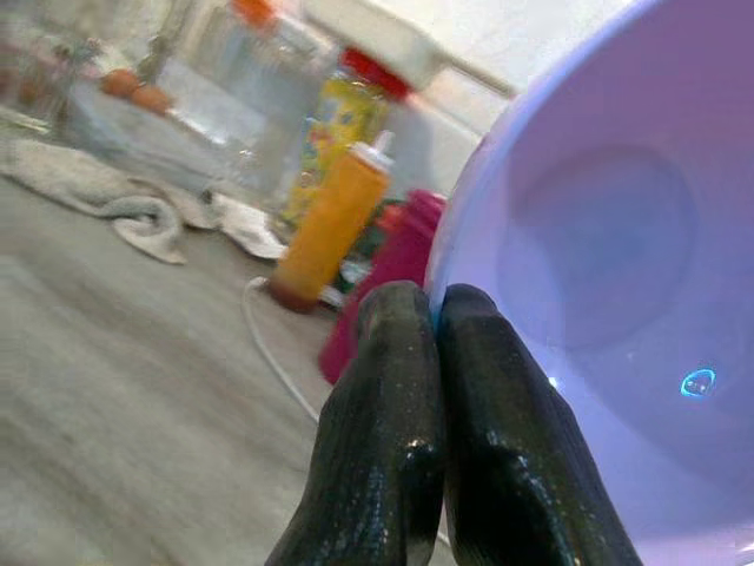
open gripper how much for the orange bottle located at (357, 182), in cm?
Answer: A gripper closing on the orange bottle located at (357, 182) needs an opening of about 4.9 centimeters.
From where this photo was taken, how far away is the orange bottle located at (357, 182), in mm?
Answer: From where the picture was taken, the orange bottle located at (357, 182) is about 408 millimeters away.
